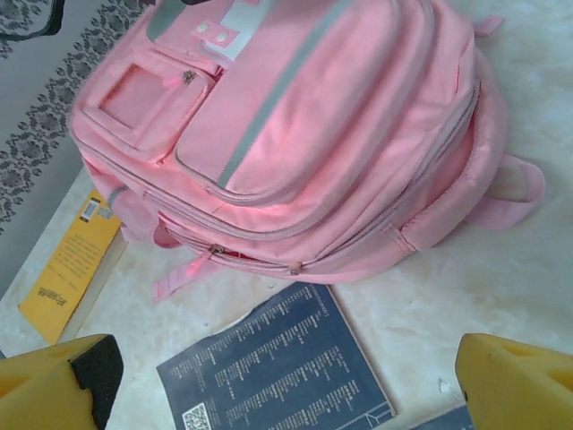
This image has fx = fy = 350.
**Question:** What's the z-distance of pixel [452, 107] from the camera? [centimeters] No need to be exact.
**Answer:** It's roughly 24 centimeters from the lens.

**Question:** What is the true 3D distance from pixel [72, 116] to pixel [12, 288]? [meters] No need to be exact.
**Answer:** 0.36 meters

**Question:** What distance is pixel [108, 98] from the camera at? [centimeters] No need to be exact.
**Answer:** It's about 40 centimeters away.

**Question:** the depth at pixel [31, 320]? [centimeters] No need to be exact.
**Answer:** Its depth is about 49 centimeters.

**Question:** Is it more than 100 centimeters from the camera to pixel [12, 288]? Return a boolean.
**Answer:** false

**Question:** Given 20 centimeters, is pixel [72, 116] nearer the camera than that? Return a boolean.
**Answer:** false

